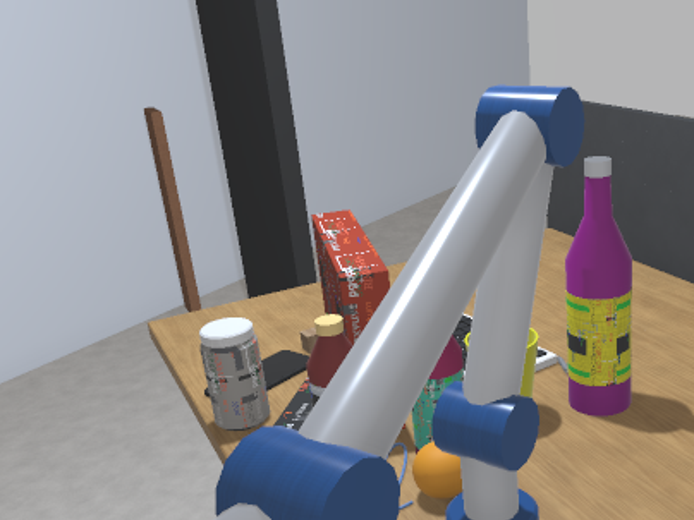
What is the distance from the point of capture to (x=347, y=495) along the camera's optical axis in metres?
0.432

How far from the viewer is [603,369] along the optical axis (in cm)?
96.0

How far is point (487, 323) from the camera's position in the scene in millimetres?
733

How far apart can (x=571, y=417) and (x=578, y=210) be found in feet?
2.318

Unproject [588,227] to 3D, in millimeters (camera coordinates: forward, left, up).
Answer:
(933, -268, 37)

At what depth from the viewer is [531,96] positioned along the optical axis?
718 mm

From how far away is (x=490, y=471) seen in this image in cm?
74.1

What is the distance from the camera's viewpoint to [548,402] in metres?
1.029

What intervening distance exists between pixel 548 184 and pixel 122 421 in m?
2.300

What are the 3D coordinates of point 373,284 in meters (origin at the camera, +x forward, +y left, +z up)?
(0.956, -0.030, -0.027)

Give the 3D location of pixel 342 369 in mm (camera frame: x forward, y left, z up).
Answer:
(512, 2, -65)

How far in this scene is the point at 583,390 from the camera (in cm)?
98.1

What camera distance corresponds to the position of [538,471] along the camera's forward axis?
88.9cm

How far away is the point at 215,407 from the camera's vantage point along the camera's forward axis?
106.3 cm

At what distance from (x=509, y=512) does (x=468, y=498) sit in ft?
0.131
